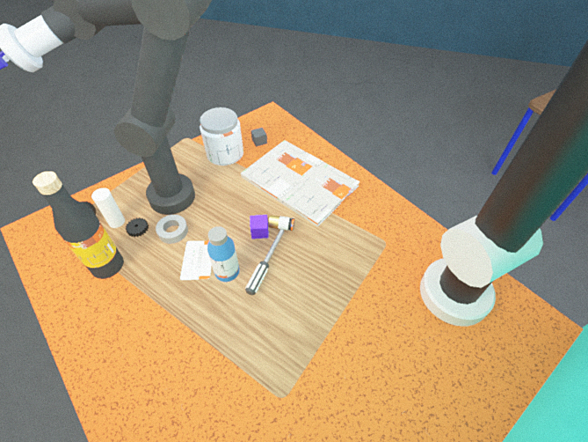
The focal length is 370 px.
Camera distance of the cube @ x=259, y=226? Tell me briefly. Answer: 72.3 centimetres from the camera.
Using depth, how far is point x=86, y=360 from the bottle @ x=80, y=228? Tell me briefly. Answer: Close to 21.2 centimetres.
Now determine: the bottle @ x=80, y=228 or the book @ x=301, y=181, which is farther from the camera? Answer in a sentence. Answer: The book, it's more distant.
